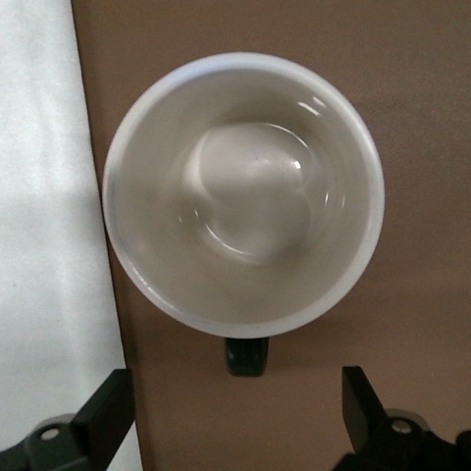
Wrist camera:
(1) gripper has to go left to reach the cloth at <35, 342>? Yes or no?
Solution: Yes
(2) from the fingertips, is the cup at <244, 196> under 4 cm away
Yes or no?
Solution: No
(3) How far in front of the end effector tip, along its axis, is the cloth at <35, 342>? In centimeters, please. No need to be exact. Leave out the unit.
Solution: 7
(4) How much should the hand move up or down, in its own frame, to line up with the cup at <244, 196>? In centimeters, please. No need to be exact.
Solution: 8 up
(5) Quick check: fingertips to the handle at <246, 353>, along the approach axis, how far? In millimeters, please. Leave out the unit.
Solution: 8
